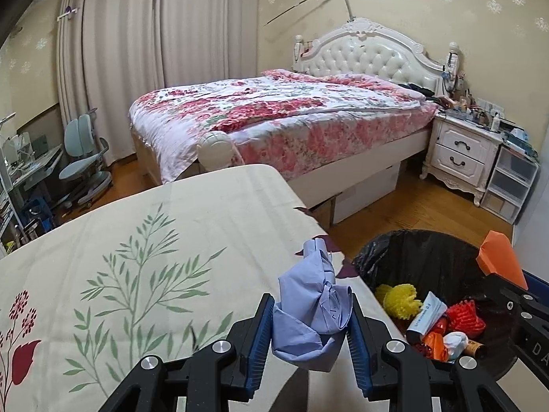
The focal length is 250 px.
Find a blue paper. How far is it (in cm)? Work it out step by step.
Position in the image: (312, 314)
Edge pixels: (280, 298), (351, 310)
Size in the image = √((351 − 280)² + (310 − 298)²) = 72 px
Real size ≈ 3.2 cm
Distance = focal length × real size ÷ size in the image = 250 × 3.2 ÷ 72 = 11.1 cm
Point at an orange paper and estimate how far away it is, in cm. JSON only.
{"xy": [497, 257], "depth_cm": 14.5}
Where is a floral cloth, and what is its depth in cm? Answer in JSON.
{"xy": [294, 123], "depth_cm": 70.3}
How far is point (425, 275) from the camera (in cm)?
37.0
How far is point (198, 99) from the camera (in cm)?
105.3
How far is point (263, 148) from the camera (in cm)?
65.3
